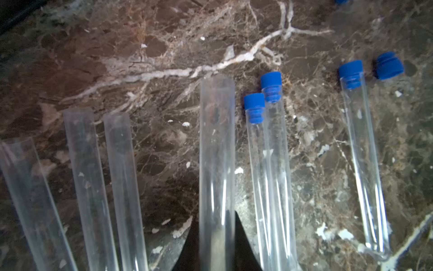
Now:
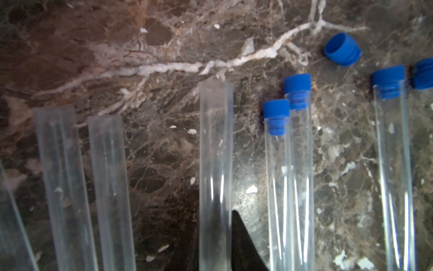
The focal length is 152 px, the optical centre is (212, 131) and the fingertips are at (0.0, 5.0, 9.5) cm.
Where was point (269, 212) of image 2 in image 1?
[254, 190]
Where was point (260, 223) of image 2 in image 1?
[247, 200]
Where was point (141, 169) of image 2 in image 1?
[146, 156]
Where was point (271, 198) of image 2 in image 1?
[255, 178]
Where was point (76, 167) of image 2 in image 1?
[94, 156]
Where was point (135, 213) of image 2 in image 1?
[141, 193]
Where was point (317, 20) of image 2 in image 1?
[287, 27]
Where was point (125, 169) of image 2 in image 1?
[132, 157]
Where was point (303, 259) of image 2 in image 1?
[285, 229]
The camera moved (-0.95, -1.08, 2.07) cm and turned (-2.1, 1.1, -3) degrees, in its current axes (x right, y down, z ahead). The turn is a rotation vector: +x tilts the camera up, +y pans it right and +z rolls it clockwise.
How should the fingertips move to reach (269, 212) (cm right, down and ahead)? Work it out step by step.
In image 1: (254, 190)
Lens distortion: small
Without the rotation = (254, 190) rotated by (2.1, -1.1, 3) degrees = (247, 185)
Shift in y = 185 - 212 = -27 px
Pixels from centre = 185 - 131 = 54 px
Depth = (focal length * move down - pixels from centre * move ahead) / shift = (152 * (-1.08) - 54 * 2.07) / (-27) = (-164.16 - 111.78) / (-27) = -275.94 / (-27) = 10.2 cm
Right of the camera ~ 3.8 cm
Down from the camera ~ 5.1 cm
From the fingertips = (right, down, depth) - fingertips = (3.8, 5.1, 10.2) - (0.0, 5.0, 9.5) = (3.8, 0.1, 0.7) cm
Between the fingers? maybe
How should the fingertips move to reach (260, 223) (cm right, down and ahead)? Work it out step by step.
In image 1: (247, 200)
Lens distortion: small
Without the rotation = (247, 200) rotated by (2.1, -1.1, 3) degrees = (240, 195)
Shift in y = 195 - 223 = -28 px
Pixels from centre = 195 - 131 = 64 px
Depth = (focal length * move down - pixels from centre * move ahead) / shift = (152 * (-1.08) - 64 * 2.07) / (-28) = (-164.16 - 132.48) / (-28) = -296.64 / (-28) = 10.6 cm
Right of the camera ~ 3.3 cm
Down from the camera ~ 6.1 cm
From the fingertips = (right, down, depth) - fingertips = (3.3, 6.1, 10.6) - (0.0, 5.0, 9.5) = (3.3, 1.1, 1.1) cm
Between the fingers? maybe
